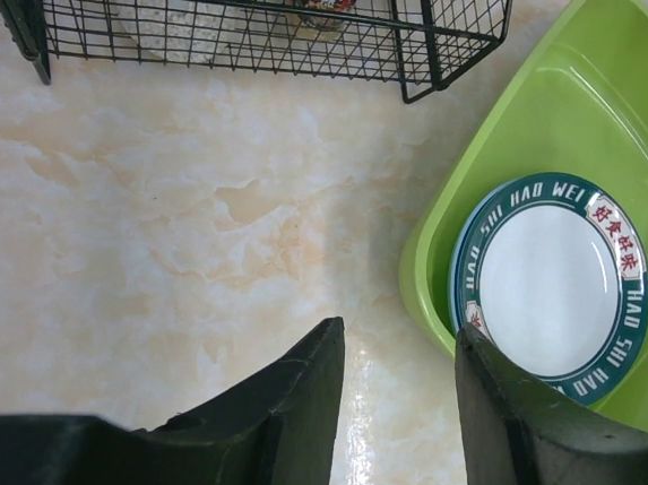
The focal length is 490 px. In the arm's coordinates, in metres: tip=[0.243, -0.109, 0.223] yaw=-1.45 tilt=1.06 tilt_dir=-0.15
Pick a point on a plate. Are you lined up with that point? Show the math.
Plate: pixel (552, 279)
Spot straight below the gripper: (261, 332)
Error right in the picture: about 0.246 m
Error up in the picture: about 0.048 m
Picture right, in the arm's axes = (cos(yaw), sin(yaw)) = (cos(-1.45), sin(-1.45)) = (0.121, -0.993)
Picture up, in the arm's axes = (-sin(yaw), cos(yaw)) = (0.993, 0.121)
Move = error right * picture right + error up * picture up = 0.246 * (0.121, -0.993) + 0.048 * (0.993, 0.121) = (0.077, -0.238) m
New position = tip + move = (0.243, -0.109) + (0.077, -0.238) = (0.320, -0.347) m
Length of the move = sqrt(0.077^2 + (-0.238)^2) = 0.250 m
Lined up (within 0.02 m)? 0.250 >= 0.02, so no
